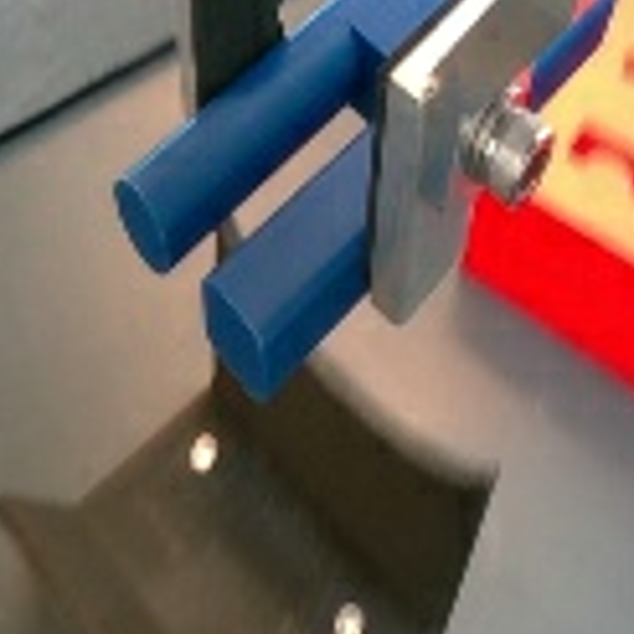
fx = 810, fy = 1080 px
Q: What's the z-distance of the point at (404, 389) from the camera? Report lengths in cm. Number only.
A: 35.4
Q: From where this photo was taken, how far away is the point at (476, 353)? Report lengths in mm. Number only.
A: 371
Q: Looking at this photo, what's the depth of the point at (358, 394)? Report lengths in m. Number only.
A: 0.275
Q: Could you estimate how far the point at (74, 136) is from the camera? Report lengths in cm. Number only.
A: 42.3
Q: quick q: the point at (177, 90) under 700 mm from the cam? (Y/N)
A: Y.
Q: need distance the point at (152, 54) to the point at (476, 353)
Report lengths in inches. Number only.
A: 9.1
